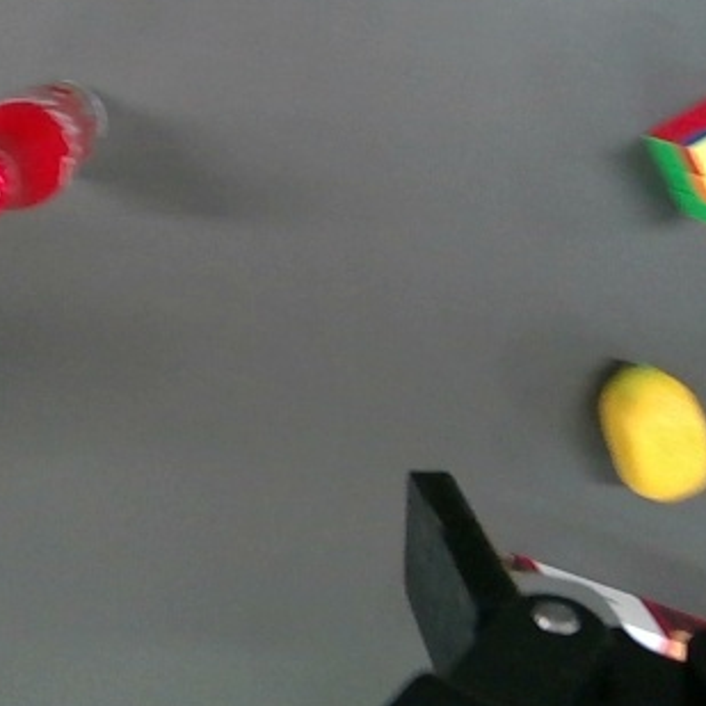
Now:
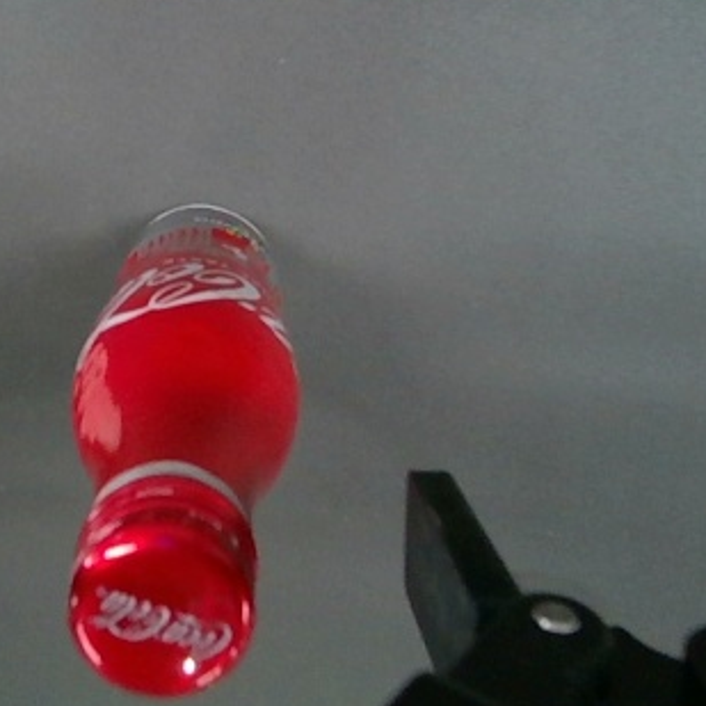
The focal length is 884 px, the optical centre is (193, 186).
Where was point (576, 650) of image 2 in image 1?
on the gripper
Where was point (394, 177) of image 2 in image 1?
[156, 59]
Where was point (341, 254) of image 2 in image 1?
[132, 107]
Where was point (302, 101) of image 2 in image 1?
[99, 20]
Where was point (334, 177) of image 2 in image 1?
[122, 62]
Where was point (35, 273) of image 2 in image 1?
out of view
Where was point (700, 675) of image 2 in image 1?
on the gripper
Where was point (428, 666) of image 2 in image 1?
on the gripper
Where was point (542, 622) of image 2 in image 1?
on the gripper
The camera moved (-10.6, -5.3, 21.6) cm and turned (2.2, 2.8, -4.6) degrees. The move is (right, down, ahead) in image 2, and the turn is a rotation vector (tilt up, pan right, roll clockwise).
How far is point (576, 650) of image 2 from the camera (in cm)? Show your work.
In image 1: it moves with the camera, so can't triangulate
Depth ≈ 9.0 cm
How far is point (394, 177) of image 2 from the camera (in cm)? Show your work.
In image 1: (156, 59)
Lens distortion: small
Corrected for the turn = (156, 59) rotated by (-2.2, -2.8, 4.6) degrees = (122, 89)
Shift in x = 122 - 394 = -272 px
Pixels from centre = 122 - 193 = -71 px
Depth = (focal length * move right - pixels from centre * move ahead) / shift = (884 * (-10.6) - (-71) * 21.6) / (-272) = (-9370.4 - (-1533.6)) / (-272) = -7836.8 / (-272) = 28.8 cm
